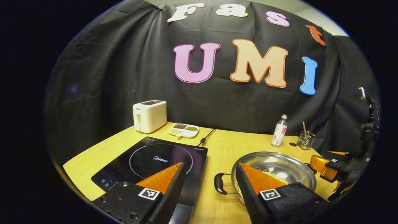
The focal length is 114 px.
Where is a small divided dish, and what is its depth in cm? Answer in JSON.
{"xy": [183, 130], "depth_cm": 59.5}
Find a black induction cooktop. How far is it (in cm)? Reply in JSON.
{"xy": [154, 161], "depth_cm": 27.8}
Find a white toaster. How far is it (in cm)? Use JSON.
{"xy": [149, 115], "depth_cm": 50.3}
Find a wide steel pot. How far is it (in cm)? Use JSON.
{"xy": [286, 164], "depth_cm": 27.7}
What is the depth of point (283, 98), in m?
0.557
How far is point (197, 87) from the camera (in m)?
0.640
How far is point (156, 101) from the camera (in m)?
0.647
